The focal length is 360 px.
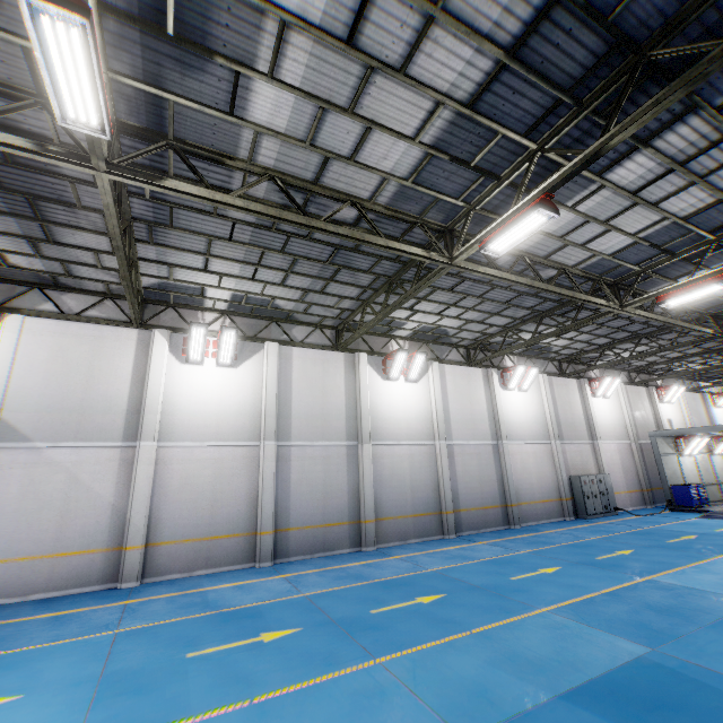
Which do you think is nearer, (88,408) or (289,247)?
(289,247)

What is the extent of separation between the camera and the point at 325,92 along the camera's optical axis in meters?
6.17

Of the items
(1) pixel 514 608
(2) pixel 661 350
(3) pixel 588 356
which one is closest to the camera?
(1) pixel 514 608

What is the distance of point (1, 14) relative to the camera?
4969 mm

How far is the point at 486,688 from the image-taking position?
505cm

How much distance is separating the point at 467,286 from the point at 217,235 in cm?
841

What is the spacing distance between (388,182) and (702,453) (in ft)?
93.7

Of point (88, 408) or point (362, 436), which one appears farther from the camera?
point (362, 436)

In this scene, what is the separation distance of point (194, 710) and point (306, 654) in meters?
1.90

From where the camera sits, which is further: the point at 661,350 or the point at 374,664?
the point at 661,350

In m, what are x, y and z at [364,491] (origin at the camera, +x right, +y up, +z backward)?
(0.11, -5.20, -14.41)

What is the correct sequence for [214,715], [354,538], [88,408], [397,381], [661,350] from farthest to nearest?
[661,350], [397,381], [354,538], [88,408], [214,715]

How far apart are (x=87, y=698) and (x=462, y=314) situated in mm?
14710

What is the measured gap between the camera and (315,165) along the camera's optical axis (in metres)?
7.64

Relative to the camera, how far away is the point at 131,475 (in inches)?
448

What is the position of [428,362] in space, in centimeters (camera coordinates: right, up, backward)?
(332, -3, -1788)

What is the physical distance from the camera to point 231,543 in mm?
12070

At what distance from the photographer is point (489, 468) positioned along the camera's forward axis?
17.9 meters

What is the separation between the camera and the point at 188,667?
19.5 feet

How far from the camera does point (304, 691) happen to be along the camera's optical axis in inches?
202

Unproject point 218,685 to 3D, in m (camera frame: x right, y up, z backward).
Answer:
(-2.13, -4.83, -5.39)

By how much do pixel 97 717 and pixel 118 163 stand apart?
27.3 feet

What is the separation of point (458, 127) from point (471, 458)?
47.6ft
